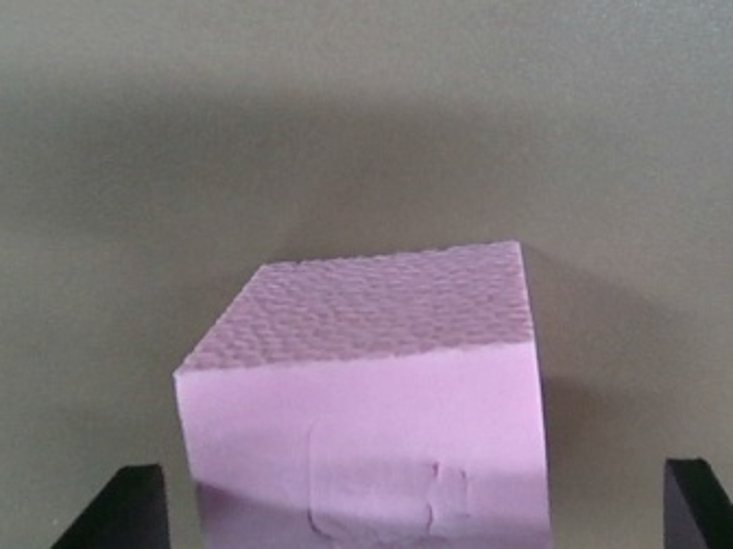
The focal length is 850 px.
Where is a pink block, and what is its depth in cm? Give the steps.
Position in the image: (363, 417)
Edge pixels: (197, 488), (544, 455)
Size in pixels = √((544 − 197)² + (488 − 455)²) = 349 px
Real size ≈ 5.4 cm
Depth = focal length × real size / size in pixels = 850 × 5.4 / 349 = 13.2 cm
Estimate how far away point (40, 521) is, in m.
0.20
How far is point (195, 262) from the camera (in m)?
0.19
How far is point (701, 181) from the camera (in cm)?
18.8
